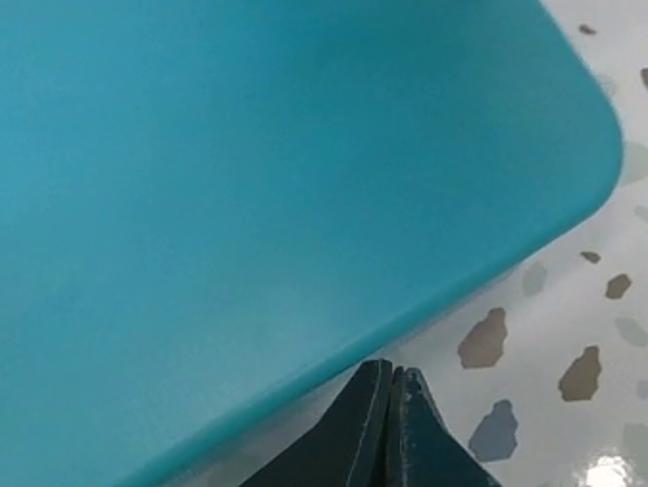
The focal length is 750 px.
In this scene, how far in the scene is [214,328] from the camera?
13.9 centimetres

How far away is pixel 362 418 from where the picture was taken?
11.1 cm

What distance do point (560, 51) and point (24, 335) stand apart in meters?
0.13

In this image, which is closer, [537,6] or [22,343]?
[22,343]

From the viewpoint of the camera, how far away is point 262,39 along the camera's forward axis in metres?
0.16

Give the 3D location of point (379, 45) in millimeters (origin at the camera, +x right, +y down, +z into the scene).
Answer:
(13, -43, 165)

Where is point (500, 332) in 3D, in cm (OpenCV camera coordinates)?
(5.1, 2.6, 21.3)

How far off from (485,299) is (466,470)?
0.425 ft

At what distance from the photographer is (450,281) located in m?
0.15

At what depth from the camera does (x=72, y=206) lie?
14.7cm

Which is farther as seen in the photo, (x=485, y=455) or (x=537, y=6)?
(x=485, y=455)

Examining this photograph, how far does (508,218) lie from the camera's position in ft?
0.50

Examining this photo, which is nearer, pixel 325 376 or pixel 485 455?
pixel 325 376

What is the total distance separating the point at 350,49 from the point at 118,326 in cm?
7.5

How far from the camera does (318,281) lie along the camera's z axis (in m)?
0.14

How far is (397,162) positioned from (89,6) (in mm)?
71

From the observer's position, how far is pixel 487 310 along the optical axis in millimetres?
214

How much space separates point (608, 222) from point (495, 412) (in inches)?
2.87

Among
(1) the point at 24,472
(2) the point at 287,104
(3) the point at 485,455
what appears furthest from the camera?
(3) the point at 485,455

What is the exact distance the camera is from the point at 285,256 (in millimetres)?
145

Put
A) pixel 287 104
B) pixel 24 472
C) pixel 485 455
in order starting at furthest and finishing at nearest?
pixel 485 455
pixel 287 104
pixel 24 472

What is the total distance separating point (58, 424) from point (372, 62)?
0.09 m

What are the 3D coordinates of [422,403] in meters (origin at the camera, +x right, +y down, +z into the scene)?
(0.016, 0.026, 0.119)
